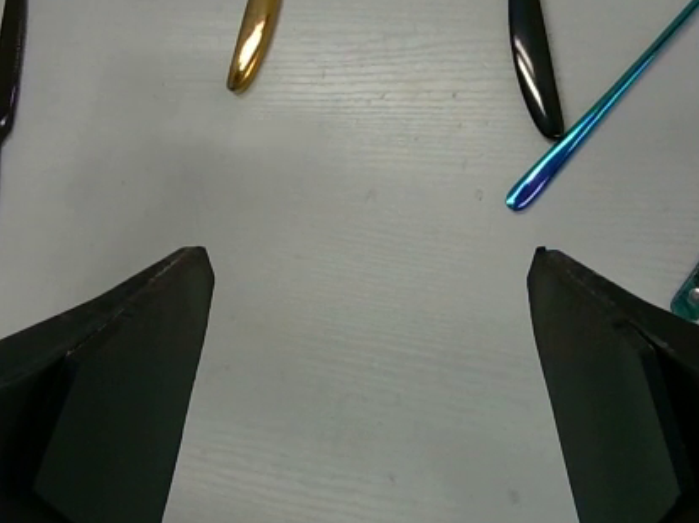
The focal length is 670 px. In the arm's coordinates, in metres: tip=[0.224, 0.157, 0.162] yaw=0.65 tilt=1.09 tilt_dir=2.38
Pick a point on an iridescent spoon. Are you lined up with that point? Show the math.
Iridescent spoon: pixel (693, 5)
Where the gripper would land if lowered straight down: (482, 287)
Error right in the image ≈ 0.100 m
Error up in the image ≈ 0.121 m
Image right, in the arm's axes = (cos(yaw), sin(yaw)) = (cos(0.65), sin(0.65)) = (0.796, 0.605)
Image up, in the arm's axes = (-sin(yaw), cos(yaw)) = (-0.605, 0.796)
Move = error right × image right + error up × image up = 0.100 × (0.796, 0.605) + 0.121 × (-0.605, 0.796) = (0.006, 0.157) m
Target = tip + move = (0.224, 0.157) + (0.006, 0.157) = (0.230, 0.314) m
Length of the move = √(0.006² + 0.157²) = 0.157 m
Lined up (within 0.02 m)? 0.157 ≥ 0.02, so no
